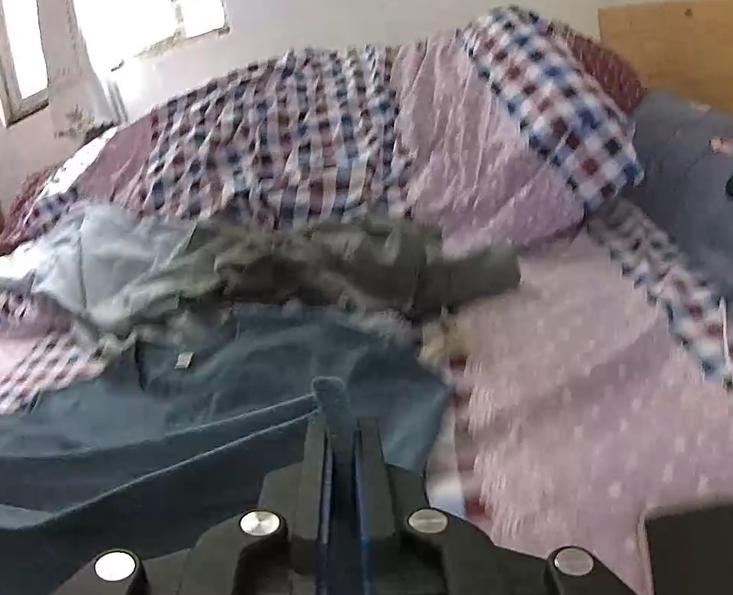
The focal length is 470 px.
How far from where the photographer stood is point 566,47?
2.218 ft

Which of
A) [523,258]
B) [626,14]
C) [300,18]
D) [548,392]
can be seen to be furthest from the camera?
[300,18]

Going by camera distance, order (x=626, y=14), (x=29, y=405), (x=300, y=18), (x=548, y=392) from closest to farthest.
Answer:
(x=548, y=392), (x=29, y=405), (x=626, y=14), (x=300, y=18)

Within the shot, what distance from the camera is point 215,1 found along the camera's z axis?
1233 mm

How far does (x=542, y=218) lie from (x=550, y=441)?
40.1 cm

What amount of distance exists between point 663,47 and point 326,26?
91.3 centimetres

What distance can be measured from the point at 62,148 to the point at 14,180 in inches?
11.34

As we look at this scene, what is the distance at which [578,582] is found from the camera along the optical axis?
0.060 m

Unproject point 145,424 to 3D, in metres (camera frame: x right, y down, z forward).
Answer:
(-0.227, 0.131, 0.437)

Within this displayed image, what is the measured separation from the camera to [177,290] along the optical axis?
0.593 m

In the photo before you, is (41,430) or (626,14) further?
(626,14)

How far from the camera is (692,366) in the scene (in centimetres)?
38.2

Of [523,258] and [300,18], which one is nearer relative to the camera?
[523,258]

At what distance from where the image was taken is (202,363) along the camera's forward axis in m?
0.482

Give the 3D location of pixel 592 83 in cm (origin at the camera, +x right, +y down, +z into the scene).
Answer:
(36.5, -34.1, 63.9)

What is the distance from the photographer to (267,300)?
55.6 cm

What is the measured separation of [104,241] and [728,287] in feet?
3.232

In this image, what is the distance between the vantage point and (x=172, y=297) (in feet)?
1.928

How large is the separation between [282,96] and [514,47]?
1.636ft

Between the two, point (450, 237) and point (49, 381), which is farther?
point (450, 237)

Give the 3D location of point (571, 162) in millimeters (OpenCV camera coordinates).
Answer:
(306, -201, 637)

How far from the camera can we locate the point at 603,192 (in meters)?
0.643

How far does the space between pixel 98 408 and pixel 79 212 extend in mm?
622
